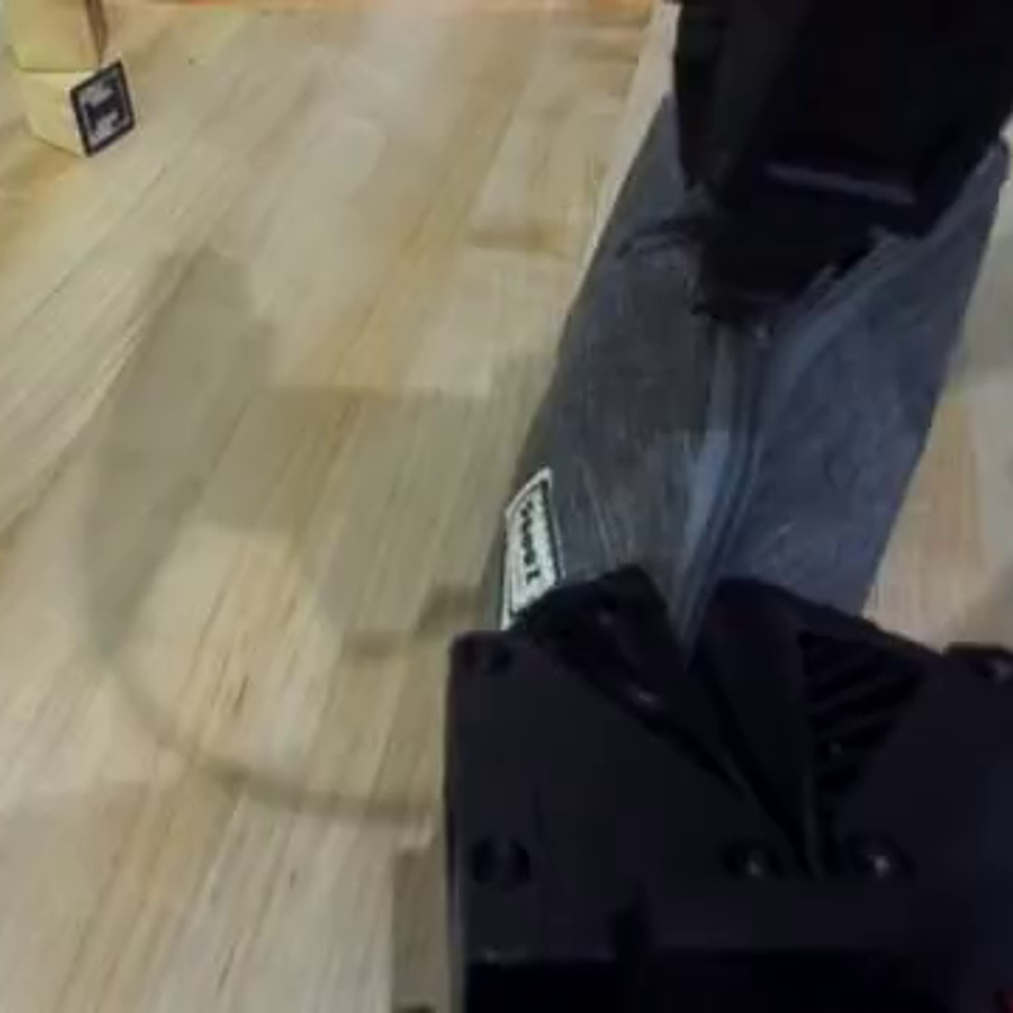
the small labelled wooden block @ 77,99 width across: 4.0 centimetres
